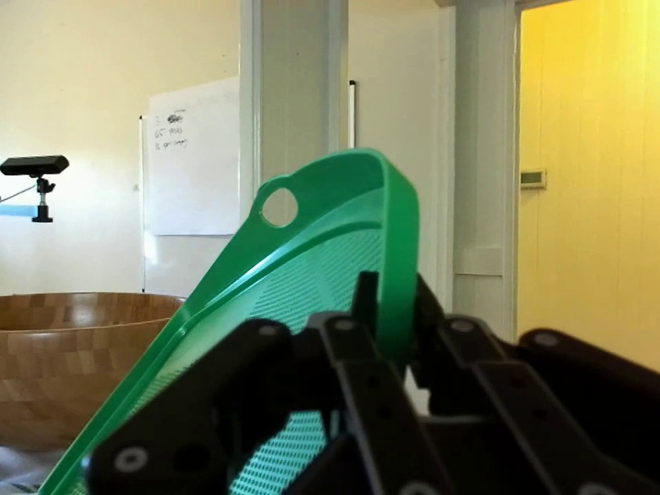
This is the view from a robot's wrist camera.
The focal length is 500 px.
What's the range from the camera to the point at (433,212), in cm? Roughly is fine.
Approx. 164 centimeters
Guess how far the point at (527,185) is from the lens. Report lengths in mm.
Approx. 1911 millimeters
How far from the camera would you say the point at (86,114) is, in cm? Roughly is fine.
Approx. 244 centimeters
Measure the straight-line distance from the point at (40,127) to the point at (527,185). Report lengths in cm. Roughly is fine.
Approx. 242 centimeters
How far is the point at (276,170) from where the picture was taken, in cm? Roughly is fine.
Approx. 82 centimeters
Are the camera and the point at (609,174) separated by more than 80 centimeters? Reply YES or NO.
YES
